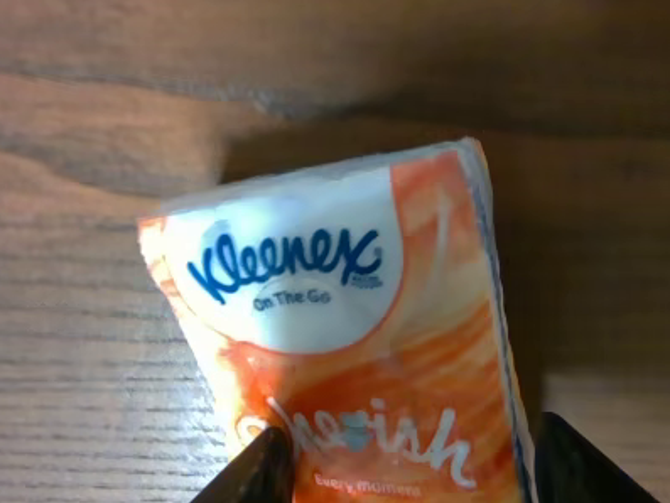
The distance from the camera to the orange Kleenex pack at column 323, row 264 is 0.081 meters.
The orange Kleenex pack is positioned to the gripper's left.
For the fingers to point right at the orange Kleenex pack, the wrist-cam view says move up.
